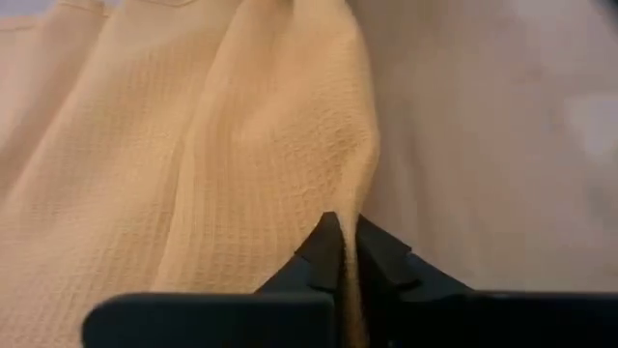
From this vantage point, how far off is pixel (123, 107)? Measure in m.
About 0.167 metres from the camera.
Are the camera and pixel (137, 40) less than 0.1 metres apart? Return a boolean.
False
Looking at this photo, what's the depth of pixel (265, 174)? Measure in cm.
I'd estimate 12.9 centimetres.
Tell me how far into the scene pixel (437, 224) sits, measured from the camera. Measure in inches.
Estimated at 4.6 inches.
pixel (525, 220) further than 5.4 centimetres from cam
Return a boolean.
True
